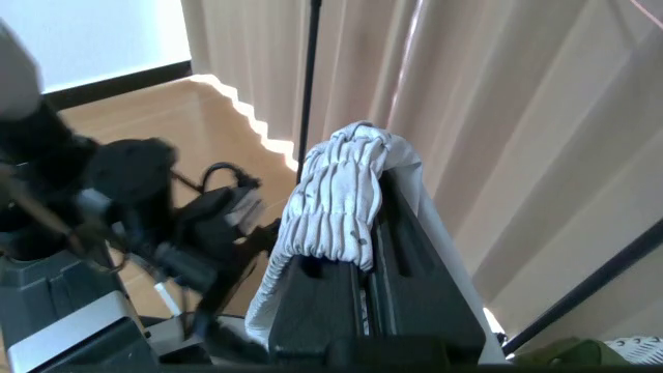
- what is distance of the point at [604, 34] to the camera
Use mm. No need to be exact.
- It's 525 millimeters away.
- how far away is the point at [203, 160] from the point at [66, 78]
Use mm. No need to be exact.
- Roughly 884 millimeters in a straight line.
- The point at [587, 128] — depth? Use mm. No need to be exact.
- 612 millimeters from the camera.
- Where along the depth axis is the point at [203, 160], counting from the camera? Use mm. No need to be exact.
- Estimated at 1388 millimeters.
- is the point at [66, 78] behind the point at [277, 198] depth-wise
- yes
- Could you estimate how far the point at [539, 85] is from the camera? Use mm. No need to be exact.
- It's 609 millimeters away.
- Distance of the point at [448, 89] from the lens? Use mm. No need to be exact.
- Estimated at 755 millimeters.
